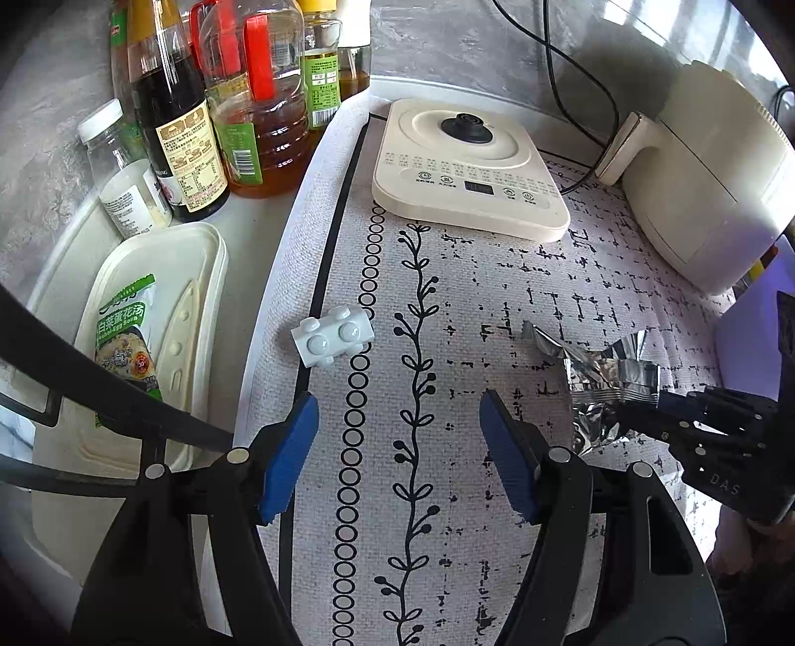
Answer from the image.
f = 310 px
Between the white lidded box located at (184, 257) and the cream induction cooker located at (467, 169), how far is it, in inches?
Approx. 9.5 in.
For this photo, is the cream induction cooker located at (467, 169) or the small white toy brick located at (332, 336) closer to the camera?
The small white toy brick.
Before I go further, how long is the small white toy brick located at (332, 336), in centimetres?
Approx. 4.1 cm.
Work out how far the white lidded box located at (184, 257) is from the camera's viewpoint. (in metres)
Approx. 0.180 m.
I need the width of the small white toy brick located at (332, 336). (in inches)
Approx. 0.9 in.
